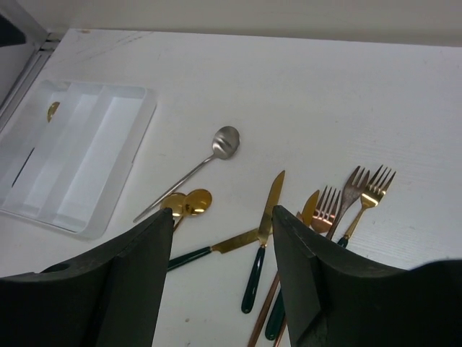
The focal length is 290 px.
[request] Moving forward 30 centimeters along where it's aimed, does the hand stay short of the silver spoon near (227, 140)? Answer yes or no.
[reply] no
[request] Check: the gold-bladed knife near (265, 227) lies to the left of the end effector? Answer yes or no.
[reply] no
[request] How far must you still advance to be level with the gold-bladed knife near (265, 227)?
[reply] 11.5 centimeters
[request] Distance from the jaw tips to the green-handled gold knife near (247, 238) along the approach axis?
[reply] 10.4 centimeters
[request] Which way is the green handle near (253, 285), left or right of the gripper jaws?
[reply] right
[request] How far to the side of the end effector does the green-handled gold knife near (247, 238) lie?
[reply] 2.7 centimeters to the right
